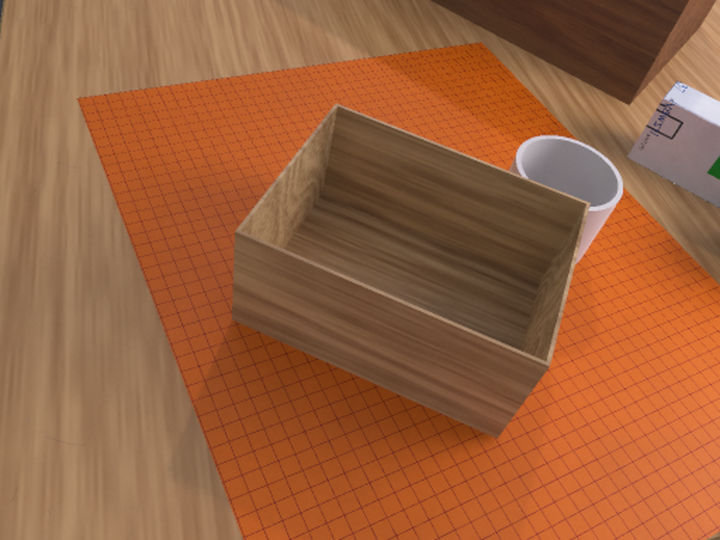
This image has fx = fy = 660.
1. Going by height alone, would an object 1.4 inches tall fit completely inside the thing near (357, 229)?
Yes
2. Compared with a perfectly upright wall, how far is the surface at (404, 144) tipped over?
0°
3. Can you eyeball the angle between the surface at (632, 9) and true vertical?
0°
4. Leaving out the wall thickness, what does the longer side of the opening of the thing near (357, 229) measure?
5.7 inches
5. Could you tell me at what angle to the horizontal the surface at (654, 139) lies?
90°
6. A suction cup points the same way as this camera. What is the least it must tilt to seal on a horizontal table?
41°
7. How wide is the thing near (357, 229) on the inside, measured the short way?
4.4 inches
